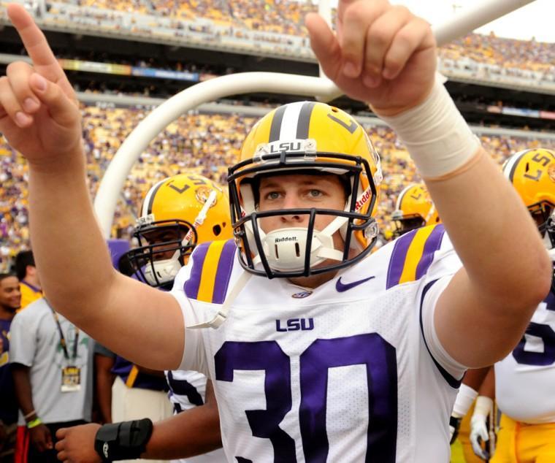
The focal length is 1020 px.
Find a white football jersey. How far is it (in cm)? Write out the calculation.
Position in the image: (327, 356)
Edges: (187, 345), (463, 367)
Span in the image = sqrt((463 - 187)^2 + (367 - 345)^2) = 277 px
Physical span: about 48.8 cm
Distance = focal length * physical span / span in the image = 1020 * 48.8 / 277 = 179.7 cm
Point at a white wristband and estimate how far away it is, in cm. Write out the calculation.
Position in the image: (435, 134)
Edges: (418, 106), (456, 170)
Span in the image = sqrt((456 - 418)^2 + (170 - 106)^2) = 74 px
Physical span: about 10.9 cm
Distance = focal length * physical span / span in the image = 1020 * 10.9 / 74 = 150.2 cm
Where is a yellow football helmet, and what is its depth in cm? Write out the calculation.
Position in the image: (308, 155)
Edges: (286, 277), (323, 103)
Span in the image = sqrt((323 - 286)^2 + (277 - 103)^2) = 178 px
Physical span: about 33.3 cm
Distance = focal length * physical span / span in the image = 1020 * 33.3 / 178 = 190.8 cm
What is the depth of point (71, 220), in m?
1.67
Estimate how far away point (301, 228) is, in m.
1.83
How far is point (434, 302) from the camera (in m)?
1.69
